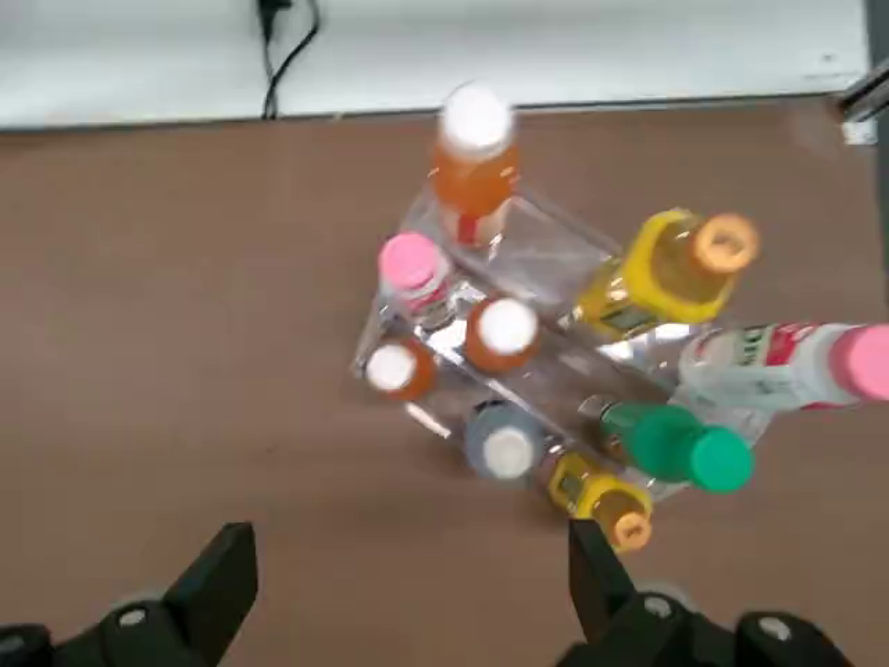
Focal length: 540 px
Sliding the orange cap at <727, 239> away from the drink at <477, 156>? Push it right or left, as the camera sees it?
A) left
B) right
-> B
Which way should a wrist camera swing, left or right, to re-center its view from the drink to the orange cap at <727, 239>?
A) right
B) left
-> A
